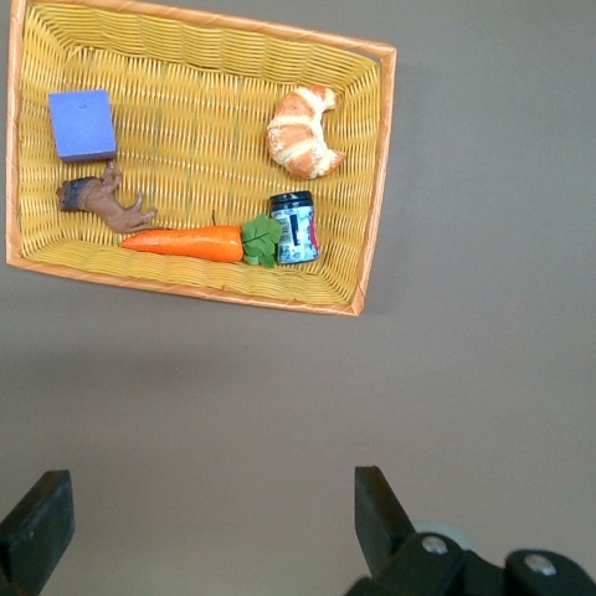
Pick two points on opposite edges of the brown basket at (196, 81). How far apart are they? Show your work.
True size ≈ 39.5 cm
Opposite edges: (7, 127), (384, 179)
Apparent size = √((384 - 7)² + (179 - 127)²) = 381 px
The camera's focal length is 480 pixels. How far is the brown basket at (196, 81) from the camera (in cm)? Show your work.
Distance from the camera = focal length · true size / apparent size = 480 · 39.5 / 381 = 49.8 cm
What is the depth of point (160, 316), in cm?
58.0
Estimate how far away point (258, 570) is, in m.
0.628
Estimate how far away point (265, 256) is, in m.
0.545
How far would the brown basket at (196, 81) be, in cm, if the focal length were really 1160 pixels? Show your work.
Distance from the camera = focal length · true size / apparent size = 1160 · 39.5 / 381 = 120.3 cm
